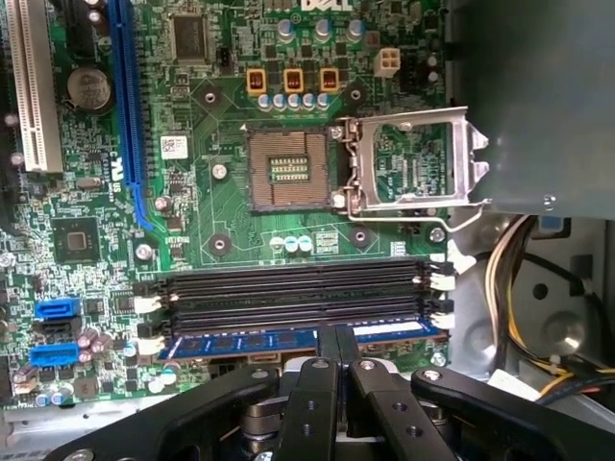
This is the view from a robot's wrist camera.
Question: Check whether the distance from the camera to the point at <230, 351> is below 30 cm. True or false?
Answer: True.

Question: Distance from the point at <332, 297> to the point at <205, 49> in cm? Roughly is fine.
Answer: 14 cm.

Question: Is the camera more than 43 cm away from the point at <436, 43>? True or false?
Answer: False.

